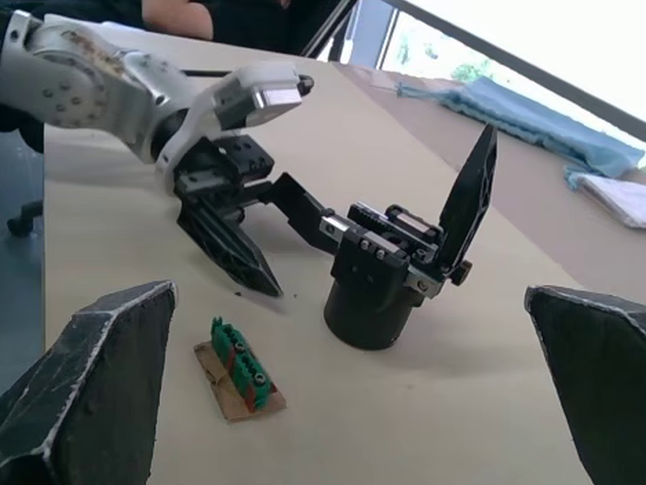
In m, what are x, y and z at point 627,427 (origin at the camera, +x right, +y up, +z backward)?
(0.043, -0.026, -0.076)

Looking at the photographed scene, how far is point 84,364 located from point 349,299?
0.230 meters

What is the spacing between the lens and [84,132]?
0.430 metres

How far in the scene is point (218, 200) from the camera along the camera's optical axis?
32.8 centimetres

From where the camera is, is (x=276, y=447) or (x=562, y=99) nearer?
(x=276, y=447)

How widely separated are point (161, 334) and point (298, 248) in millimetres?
273

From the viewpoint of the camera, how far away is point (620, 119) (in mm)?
969

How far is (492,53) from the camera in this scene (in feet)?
3.978

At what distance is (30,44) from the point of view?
12.59 inches

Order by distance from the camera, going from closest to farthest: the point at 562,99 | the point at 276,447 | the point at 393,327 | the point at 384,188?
the point at 276,447 → the point at 393,327 → the point at 384,188 → the point at 562,99

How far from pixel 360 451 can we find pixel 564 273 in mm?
281

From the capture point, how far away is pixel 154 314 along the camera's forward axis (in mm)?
94

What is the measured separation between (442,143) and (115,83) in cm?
41.5

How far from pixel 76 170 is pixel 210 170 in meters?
0.115

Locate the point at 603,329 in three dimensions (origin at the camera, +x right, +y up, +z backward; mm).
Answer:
(42, -13, -80)

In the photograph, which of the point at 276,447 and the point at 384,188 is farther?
the point at 384,188

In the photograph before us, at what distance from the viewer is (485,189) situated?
0.262 m

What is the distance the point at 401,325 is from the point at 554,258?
22.7 cm

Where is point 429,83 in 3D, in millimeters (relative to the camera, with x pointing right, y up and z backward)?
(174, 259, -882)

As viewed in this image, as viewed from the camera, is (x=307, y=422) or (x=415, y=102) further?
(x=415, y=102)

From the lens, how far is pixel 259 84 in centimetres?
29.8

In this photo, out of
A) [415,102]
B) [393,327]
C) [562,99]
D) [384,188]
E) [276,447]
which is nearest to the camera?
[276,447]

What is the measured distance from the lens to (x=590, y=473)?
87mm
